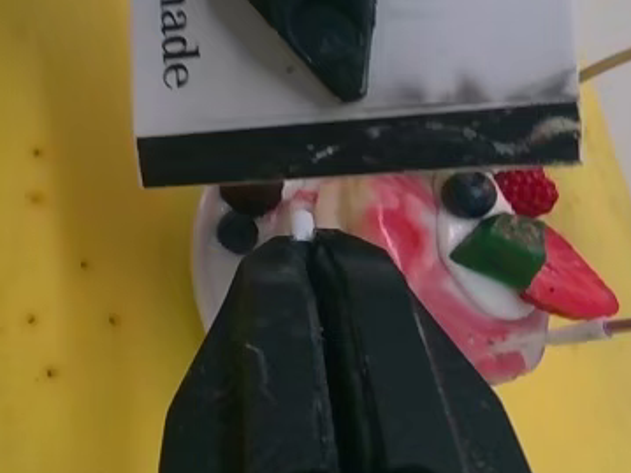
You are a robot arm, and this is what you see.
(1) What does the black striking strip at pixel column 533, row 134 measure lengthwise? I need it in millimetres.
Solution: 79
